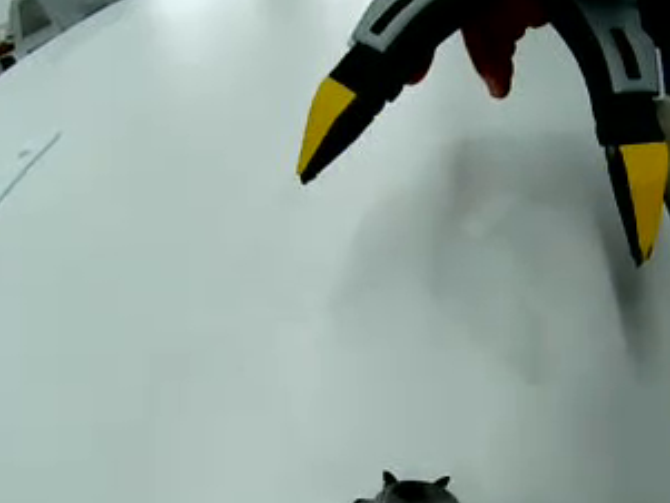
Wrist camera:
| depth of point (542,237) | 26.4 cm |
| camera range to point (593,159) | 32.8 cm |
| shallower of point (657,455) and point (81,185) | point (657,455) |
| camera depth of point (468,199) | 29.4 cm |
| point (212,148) camera depth | 37.2 cm |
| point (593,159) to point (542,237) straight line | 11.9 cm |
| lens-to-point (555,301) distance | 22.8 cm |
